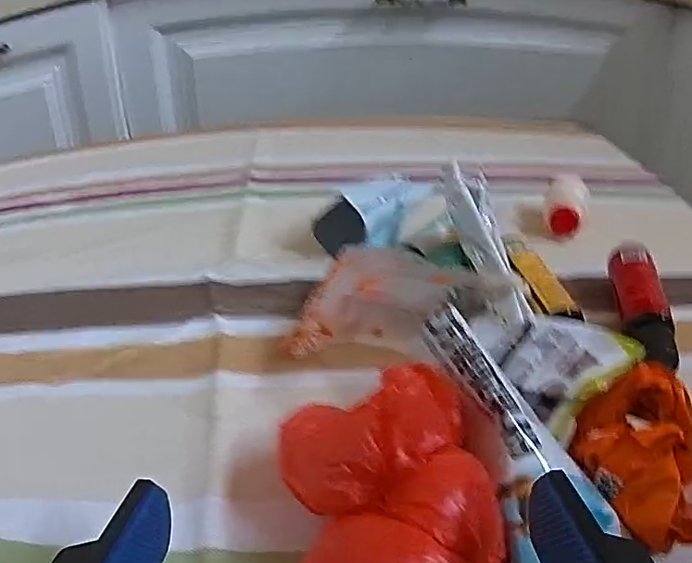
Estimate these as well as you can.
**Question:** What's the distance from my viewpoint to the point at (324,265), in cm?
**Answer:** Around 27.2 cm.

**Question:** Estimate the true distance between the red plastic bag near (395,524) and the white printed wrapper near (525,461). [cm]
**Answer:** Around 4.7 cm.

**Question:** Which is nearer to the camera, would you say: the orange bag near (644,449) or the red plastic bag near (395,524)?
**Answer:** The red plastic bag.

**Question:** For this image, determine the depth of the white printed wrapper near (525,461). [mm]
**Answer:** Around 140 mm.

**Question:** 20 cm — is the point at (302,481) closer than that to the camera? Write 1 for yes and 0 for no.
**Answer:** 1

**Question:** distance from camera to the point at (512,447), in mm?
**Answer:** Around 142 mm.

